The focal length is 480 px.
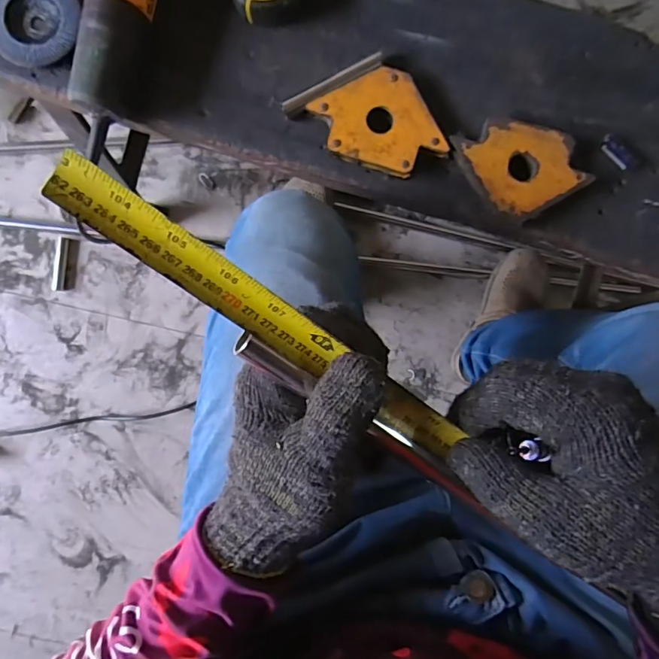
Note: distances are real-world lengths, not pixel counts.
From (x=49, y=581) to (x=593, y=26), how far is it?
3.804 feet

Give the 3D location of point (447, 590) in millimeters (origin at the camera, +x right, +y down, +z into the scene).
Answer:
(86, 190, 351)

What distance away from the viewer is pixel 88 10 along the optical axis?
0.453m

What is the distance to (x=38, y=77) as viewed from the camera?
50.6cm

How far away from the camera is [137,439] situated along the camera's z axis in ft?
2.891

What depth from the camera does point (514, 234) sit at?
50.7 cm

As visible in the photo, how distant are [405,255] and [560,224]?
41.1 cm

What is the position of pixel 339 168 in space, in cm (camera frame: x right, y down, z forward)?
(1.1, -17.1, 51.0)

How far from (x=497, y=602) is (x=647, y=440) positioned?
20.3 cm

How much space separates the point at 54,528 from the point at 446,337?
79.4 cm

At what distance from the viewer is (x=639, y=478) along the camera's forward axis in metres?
0.201

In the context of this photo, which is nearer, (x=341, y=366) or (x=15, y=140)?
(x=341, y=366)

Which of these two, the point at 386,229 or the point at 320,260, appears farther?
the point at 386,229

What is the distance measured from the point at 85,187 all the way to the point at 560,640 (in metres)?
0.412

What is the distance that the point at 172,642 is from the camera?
26.0 cm

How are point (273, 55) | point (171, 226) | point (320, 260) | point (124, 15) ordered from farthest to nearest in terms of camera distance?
1. point (273, 55)
2. point (124, 15)
3. point (320, 260)
4. point (171, 226)

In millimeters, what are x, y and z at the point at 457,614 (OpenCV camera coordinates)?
(90, 201, 340)

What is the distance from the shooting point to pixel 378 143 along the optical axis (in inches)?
19.39

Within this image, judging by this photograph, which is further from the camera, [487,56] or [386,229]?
[386,229]

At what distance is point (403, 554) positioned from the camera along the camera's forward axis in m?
0.355

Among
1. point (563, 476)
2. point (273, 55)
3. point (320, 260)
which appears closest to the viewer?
point (563, 476)

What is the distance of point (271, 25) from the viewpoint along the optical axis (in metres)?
0.512

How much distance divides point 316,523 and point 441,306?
70.9cm
